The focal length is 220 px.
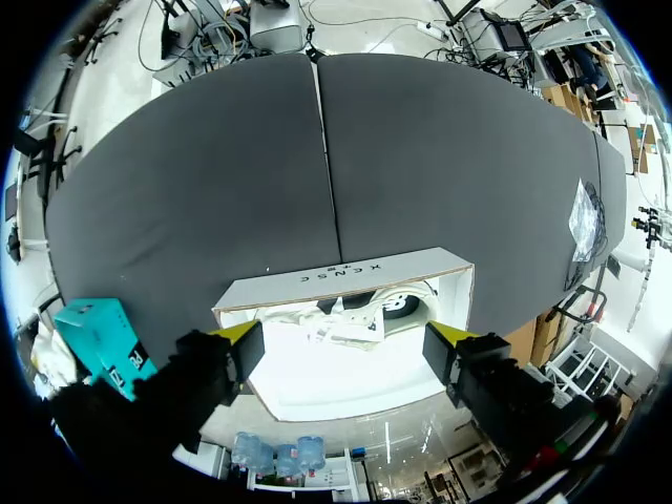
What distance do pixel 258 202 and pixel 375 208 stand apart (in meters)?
0.186

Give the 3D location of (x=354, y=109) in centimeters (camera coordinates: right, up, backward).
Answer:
(2.2, 22.0, -30.6)

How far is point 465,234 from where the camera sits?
0.380 meters

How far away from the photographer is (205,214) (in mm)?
321

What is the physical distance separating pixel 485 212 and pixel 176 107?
0.634 metres

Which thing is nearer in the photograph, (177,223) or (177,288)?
(177,223)

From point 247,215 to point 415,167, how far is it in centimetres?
28.7

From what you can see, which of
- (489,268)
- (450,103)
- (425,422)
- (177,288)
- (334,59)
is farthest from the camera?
(425,422)

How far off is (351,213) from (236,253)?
0.202m

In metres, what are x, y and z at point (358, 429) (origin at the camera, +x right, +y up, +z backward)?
(0.178, -1.842, -1.660)

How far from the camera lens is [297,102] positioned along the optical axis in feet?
0.964

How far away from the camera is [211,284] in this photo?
352 mm

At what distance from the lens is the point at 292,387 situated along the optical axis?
0.410m

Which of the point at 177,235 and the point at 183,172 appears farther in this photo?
the point at 177,235

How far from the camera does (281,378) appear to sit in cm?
40.1

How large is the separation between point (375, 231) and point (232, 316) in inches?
10.48

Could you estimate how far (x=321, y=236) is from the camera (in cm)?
35.2

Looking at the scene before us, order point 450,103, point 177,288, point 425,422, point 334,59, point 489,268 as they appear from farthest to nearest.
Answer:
point 425,422
point 489,268
point 177,288
point 450,103
point 334,59

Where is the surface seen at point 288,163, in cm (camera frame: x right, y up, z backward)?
(-8.1, 12.9, -31.8)

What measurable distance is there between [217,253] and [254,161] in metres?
0.167

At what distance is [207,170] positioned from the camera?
304 millimetres

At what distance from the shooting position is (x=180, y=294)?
35.0 centimetres

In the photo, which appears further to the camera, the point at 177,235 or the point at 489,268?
the point at 489,268
